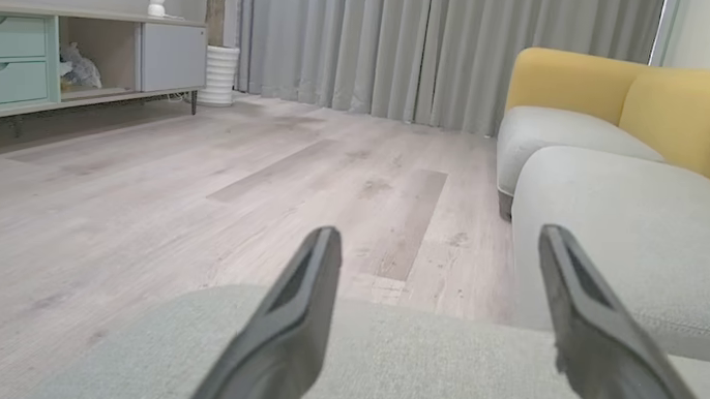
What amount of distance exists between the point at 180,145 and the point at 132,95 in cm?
35.1

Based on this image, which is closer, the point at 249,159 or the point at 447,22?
the point at 249,159

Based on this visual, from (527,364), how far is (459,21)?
3429mm

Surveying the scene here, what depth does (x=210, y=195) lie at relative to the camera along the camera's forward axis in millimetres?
1749

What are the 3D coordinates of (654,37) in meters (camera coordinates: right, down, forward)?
(2.016, -1.106, 3.149)

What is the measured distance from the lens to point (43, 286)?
113.0cm

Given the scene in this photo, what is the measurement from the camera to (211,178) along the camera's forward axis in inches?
75.73

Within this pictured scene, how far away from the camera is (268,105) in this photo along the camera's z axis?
3560 mm

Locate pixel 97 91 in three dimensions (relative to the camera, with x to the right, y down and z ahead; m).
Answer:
(-1.106, -0.472, 2.376)

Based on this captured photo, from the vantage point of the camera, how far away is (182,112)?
297.2 cm

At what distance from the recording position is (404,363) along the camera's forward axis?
1.199ft

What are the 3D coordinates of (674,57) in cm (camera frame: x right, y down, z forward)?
(187.0, -84.7, 272.1)

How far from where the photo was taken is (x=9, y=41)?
71.58 inches

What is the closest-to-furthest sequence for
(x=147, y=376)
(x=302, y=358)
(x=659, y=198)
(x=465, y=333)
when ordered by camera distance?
(x=302, y=358) → (x=147, y=376) → (x=465, y=333) → (x=659, y=198)

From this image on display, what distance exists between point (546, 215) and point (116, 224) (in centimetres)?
112.1

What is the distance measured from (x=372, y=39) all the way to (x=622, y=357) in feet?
12.34

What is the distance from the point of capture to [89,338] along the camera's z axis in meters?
0.97

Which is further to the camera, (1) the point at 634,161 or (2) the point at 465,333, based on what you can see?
(1) the point at 634,161

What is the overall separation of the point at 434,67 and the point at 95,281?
288.5cm

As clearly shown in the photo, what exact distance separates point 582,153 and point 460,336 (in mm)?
1139

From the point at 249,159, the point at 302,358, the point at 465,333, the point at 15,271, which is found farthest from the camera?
the point at 249,159

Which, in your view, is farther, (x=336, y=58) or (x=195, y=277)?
(x=336, y=58)

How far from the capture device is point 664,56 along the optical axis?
9.507ft
